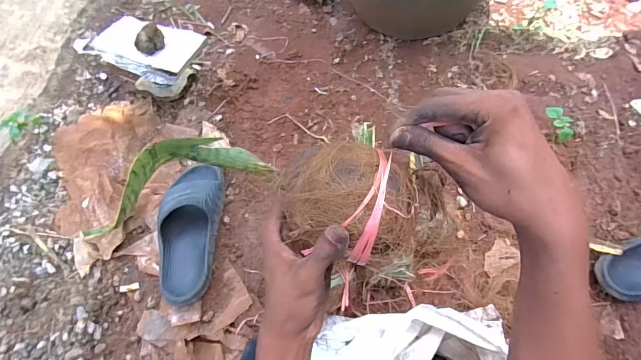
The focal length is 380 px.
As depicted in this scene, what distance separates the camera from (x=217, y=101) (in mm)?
923

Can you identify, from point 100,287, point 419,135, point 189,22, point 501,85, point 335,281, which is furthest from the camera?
point 189,22

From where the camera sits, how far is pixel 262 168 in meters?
0.299

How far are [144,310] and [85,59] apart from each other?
2.303ft

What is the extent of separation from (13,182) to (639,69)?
1493mm

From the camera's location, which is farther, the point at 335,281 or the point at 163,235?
the point at 163,235

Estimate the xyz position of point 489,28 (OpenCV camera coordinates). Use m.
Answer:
(0.441, -0.395, 0.995)

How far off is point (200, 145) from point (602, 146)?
902 millimetres

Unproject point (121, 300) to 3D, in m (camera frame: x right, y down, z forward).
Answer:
(-0.369, 0.224, 0.708)

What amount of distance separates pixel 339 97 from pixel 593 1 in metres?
0.769

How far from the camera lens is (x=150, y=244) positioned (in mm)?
760

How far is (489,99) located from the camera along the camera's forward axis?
25.0 cm

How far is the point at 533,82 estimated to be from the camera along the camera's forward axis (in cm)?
92.7

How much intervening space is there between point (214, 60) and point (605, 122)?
0.948 m

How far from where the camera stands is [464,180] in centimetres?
26.5

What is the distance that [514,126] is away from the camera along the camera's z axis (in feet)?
0.805

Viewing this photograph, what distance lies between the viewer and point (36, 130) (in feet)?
2.983

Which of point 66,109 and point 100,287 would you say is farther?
point 66,109

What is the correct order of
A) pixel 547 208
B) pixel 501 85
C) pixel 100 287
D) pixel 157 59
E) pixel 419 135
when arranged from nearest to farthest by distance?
pixel 547 208 < pixel 419 135 < pixel 100 287 < pixel 157 59 < pixel 501 85

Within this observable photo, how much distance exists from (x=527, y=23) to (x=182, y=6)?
92.9 cm

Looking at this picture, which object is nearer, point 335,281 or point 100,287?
point 335,281

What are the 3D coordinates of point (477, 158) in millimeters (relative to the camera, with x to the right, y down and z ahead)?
(106, -15, 257)

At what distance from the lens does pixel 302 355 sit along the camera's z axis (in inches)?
12.75
